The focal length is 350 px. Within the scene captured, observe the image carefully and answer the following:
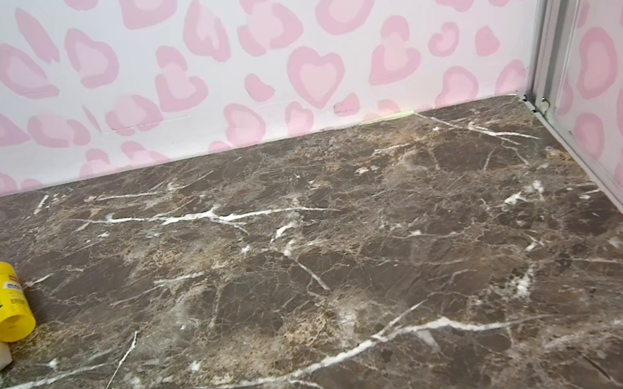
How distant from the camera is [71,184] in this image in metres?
0.537

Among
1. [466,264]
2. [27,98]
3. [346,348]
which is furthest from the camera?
[27,98]

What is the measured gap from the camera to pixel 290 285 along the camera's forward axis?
29.8 cm

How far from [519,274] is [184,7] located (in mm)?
441

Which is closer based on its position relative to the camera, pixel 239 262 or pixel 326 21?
pixel 239 262

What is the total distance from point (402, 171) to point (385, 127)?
0.095m

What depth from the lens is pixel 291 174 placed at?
0.419 metres

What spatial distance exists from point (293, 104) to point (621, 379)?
1.450 ft

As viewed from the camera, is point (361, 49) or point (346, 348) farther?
point (361, 49)

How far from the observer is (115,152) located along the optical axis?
1.834 ft

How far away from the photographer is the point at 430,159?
375 mm

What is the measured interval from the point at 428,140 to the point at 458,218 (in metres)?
0.127

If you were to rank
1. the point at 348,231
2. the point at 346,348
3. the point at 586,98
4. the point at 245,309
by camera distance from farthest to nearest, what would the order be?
1. the point at 586,98
2. the point at 348,231
3. the point at 245,309
4. the point at 346,348

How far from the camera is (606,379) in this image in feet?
0.581

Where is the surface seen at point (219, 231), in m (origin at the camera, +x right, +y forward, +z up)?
(-0.090, 0.376, -0.036)

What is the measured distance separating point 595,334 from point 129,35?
54.2cm

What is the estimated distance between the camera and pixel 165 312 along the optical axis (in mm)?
313

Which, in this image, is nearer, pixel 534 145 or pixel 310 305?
pixel 310 305

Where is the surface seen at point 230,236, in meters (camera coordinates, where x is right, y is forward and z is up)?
(-0.078, 0.367, -0.040)

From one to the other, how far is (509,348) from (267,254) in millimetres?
214

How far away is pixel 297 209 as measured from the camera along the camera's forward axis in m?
0.371

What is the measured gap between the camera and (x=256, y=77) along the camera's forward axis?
1.589 feet

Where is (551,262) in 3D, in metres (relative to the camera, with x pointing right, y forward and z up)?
(0.185, 0.242, -0.049)
